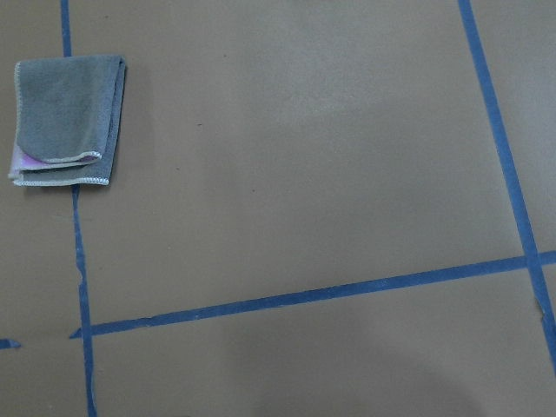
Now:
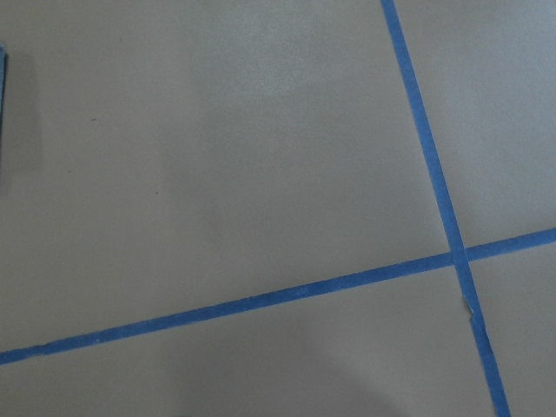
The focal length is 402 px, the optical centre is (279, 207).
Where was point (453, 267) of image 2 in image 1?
[526, 269]
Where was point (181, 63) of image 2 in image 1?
[278, 77]
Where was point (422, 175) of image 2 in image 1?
[499, 184]
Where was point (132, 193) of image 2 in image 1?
[231, 189]
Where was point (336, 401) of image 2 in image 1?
[411, 385]
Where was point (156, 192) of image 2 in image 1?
[253, 190]
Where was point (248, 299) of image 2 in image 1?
[332, 288]
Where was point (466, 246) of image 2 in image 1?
[540, 251]
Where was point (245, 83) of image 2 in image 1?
[335, 96]
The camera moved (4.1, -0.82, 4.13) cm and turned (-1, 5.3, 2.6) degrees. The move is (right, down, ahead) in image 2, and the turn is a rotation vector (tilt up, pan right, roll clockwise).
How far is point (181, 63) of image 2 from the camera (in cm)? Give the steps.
In image 1: (278, 77)
Lens distortion: small
Corrected for the turn = (278, 77) rotated by (1, -5.3, -2.6) degrees = (234, 70)
Disparity in x = 234 − 181 = 53 px
Pixels from centre = 234 − 279 = -45 px
Depth = (focal length × move right − pixels from centre × move ahead) / disparity = (402 × 4.1 − (-45) × 4.13) / 53 = (1648.2 − (-185.85)) / 53 = 1834.05 / 53 = 34.6 cm
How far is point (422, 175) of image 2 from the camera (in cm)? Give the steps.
In image 1: (499, 184)
Lens distortion: small
Corrected for the turn = (499, 184) rotated by (1, -5.3, -2.6) degrees = (452, 169)
Disparity in x = 452 − 422 = 30 px
Pixels from centre = 452 − 279 = 173 px
Depth = (focal length × move right − pixels from centre × move ahead) / disparity = (402 × 4.1 − 173 × 4.13) / 30 = (1648.2 − 714.49) / 30 = 933.71 / 30 = 31.1 cm
